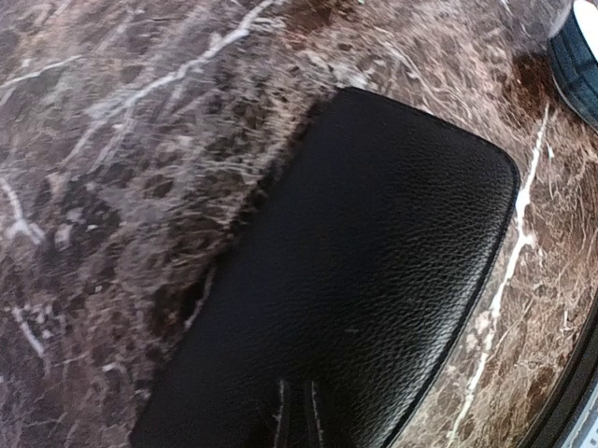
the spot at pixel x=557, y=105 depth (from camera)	18.9 cm
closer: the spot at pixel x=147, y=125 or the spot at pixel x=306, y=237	The spot at pixel x=306, y=237
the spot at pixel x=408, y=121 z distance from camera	13.9 cm
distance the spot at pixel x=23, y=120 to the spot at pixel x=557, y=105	41.9 cm
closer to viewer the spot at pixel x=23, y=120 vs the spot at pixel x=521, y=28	The spot at pixel x=23, y=120
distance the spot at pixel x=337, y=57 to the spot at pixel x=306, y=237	12.5 cm
